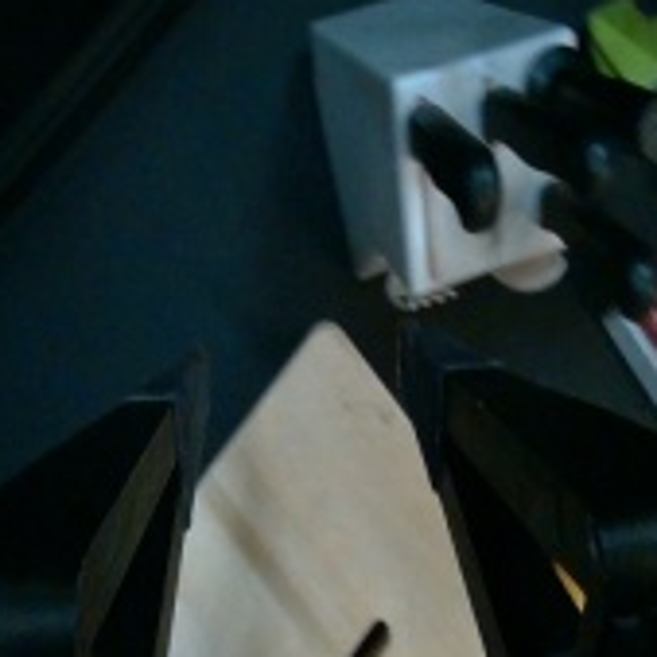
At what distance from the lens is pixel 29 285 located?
33.5 centimetres

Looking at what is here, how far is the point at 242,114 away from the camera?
347 millimetres

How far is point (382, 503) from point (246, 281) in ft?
0.49

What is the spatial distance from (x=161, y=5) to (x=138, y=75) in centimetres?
3.4

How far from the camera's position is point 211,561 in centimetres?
22.2

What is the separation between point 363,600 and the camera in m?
0.23

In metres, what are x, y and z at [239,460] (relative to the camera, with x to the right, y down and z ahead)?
(-0.033, 0.036, 0.225)

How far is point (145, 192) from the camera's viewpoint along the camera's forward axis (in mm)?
342

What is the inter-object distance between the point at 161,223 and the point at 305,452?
16.4 cm

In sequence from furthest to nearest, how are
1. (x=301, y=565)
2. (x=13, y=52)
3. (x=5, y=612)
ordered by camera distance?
(x=13, y=52) → (x=301, y=565) → (x=5, y=612)

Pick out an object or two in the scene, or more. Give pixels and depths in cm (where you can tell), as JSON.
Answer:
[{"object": "wooden board", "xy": [320, 604], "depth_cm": 22.5}, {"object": "block", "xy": [417, 99]}]

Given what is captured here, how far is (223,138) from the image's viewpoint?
1.135 ft

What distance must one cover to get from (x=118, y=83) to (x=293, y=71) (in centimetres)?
10.2

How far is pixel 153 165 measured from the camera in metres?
0.34

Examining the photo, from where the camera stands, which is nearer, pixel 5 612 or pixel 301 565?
pixel 5 612

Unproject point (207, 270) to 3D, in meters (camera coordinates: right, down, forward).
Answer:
(-0.068, -0.025, 0.342)

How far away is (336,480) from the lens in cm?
22.8

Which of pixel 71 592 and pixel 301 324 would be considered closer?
pixel 71 592
